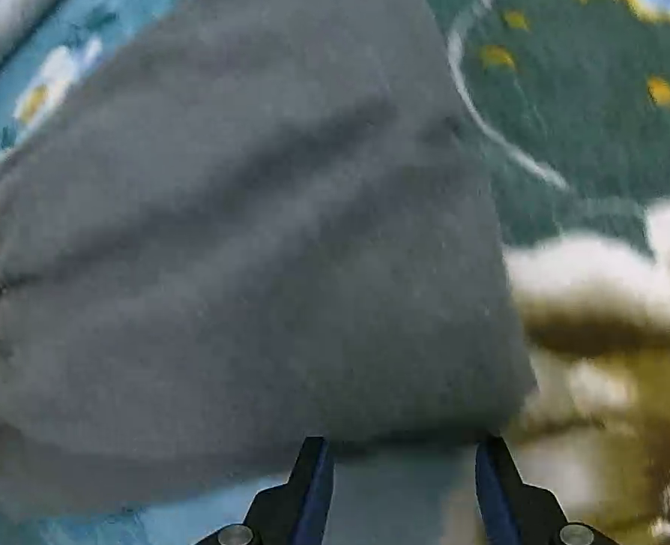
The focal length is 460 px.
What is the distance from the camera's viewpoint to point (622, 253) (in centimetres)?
11.5

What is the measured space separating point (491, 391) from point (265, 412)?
64mm

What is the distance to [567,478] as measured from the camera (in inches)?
4.42

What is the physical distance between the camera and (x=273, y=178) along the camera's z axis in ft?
0.420

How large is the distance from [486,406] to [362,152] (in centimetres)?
7.5

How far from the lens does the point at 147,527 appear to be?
17.0cm

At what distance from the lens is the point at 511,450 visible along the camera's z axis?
120 millimetres

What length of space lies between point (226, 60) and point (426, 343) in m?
0.108

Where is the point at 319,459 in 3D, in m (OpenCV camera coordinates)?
(-0.004, 0.043, 0.102)

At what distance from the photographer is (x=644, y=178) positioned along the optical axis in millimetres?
115

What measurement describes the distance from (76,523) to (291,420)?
0.167 m

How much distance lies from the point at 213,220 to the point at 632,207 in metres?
0.124

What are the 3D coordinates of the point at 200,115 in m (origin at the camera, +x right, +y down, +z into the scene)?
(-0.043, -0.050, 0.137)

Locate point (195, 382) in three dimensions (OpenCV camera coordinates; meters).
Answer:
(-0.044, 0.033, 0.135)

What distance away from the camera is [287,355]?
12.5 cm

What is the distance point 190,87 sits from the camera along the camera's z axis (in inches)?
5.54

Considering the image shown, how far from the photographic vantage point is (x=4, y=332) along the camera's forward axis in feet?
0.546

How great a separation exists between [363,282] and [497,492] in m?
0.061
